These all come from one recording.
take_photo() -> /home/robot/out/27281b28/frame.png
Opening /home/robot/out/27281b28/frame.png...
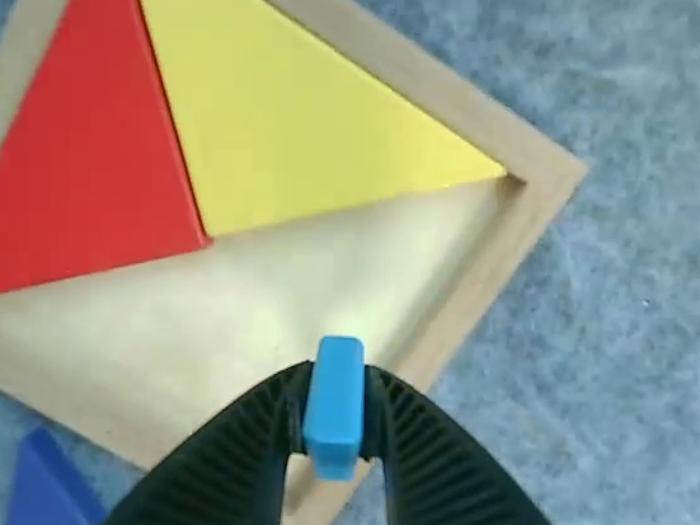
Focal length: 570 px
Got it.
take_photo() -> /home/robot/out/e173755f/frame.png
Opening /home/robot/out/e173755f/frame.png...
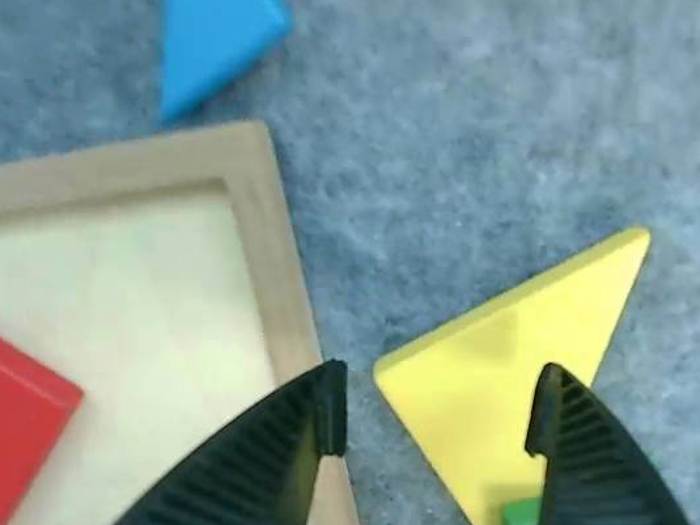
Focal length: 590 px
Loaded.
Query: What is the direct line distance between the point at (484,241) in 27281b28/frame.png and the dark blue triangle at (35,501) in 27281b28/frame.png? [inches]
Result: 5.2
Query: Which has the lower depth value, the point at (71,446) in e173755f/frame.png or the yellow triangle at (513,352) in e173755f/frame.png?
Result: yellow triangle at (513,352) in e173755f/frame.png
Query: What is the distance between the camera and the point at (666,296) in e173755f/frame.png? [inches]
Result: 5.1
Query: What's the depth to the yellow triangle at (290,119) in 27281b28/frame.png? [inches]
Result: 4.9
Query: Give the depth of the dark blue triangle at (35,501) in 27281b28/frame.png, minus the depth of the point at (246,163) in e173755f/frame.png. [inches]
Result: 1.0
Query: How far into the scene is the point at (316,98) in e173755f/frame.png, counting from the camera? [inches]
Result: 5.0
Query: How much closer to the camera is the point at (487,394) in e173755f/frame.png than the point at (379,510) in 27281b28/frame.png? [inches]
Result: 0.8
